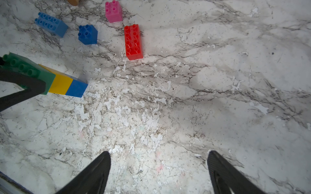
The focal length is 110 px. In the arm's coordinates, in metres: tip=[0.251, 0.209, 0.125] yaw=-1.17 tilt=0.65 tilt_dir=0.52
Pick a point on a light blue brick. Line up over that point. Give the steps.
Light blue brick: at (51, 24)
Where the gripper would land: (162, 136)
Gap right in the image ≈ -0.255 m
Gap up in the image ≈ 0.230 m
Image right, in the arm's axes = (cos(yaw), sin(yaw)) = (cos(-1.17), sin(-1.17)) = (0.390, -0.921)
Image up, in the arm's axes = (-sin(yaw), cos(yaw)) = (0.921, 0.390)
Move = gap right × image right + gap up × image up = -0.255 × (0.390, -0.921) + 0.230 × (0.921, 0.390) = (0.112, 0.325) m
Target = tip + move = (0.251, 0.209) + (0.112, 0.325) = (0.363, 0.534) m
Distance to move = √(0.112² + 0.325²) = 0.344 m
Already lined up (within 0.02 m)? 0.344 ≥ 0.02, so no
